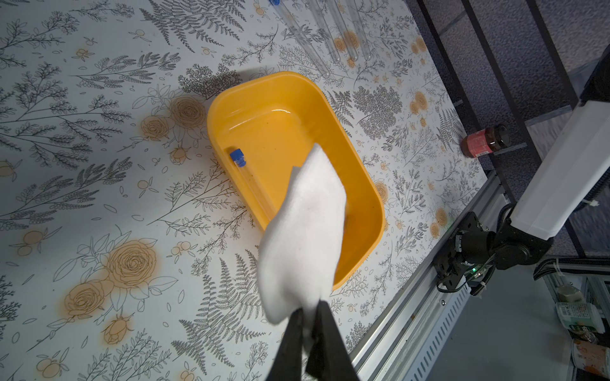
- the jar at pixel (488, 140) width (real) (inches): 2
- the white cloth at pixel (314, 204) length (inches): 3
- which farther the test tube at pixel (297, 32) vs the white cloth at pixel (314, 204): test tube
